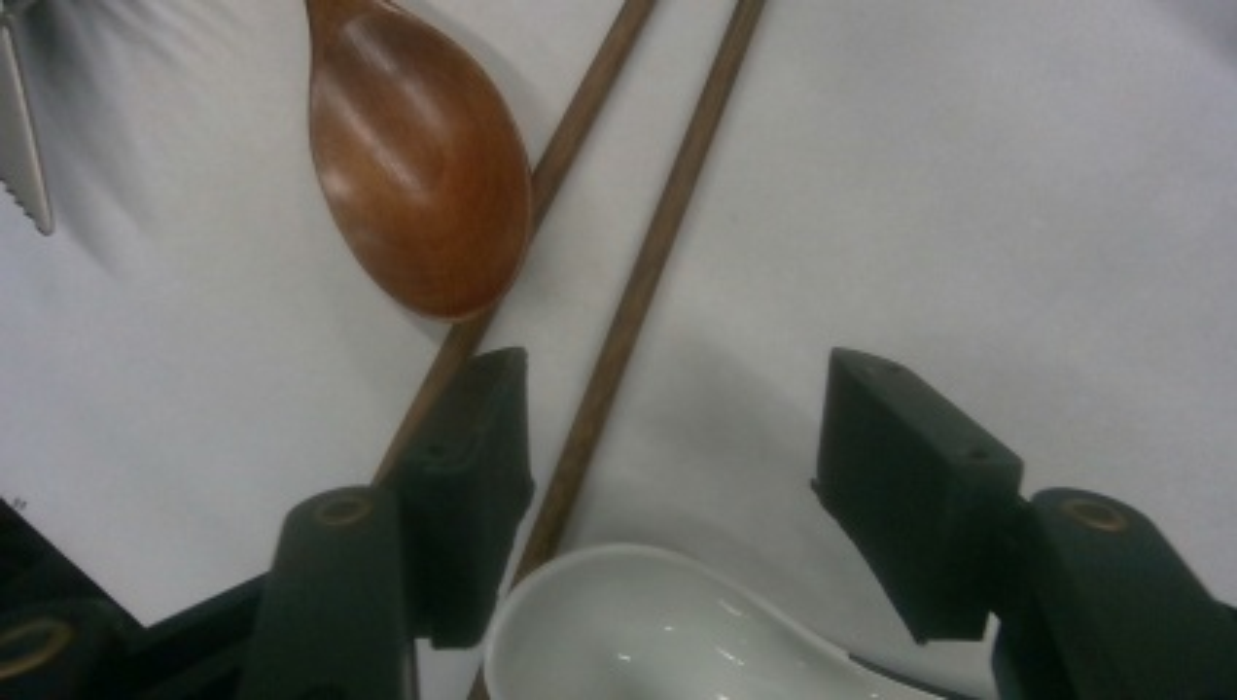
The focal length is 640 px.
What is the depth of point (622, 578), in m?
0.122
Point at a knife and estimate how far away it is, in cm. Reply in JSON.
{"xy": [36, 202], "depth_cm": 12.5}
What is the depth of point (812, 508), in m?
0.132
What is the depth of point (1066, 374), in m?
0.129
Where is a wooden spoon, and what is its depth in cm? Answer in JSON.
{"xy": [415, 135], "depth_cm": 11.6}
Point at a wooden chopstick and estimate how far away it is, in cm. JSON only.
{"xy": [462, 342], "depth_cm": 13.5}
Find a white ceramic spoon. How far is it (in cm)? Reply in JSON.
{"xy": [625, 625], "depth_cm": 12.4}
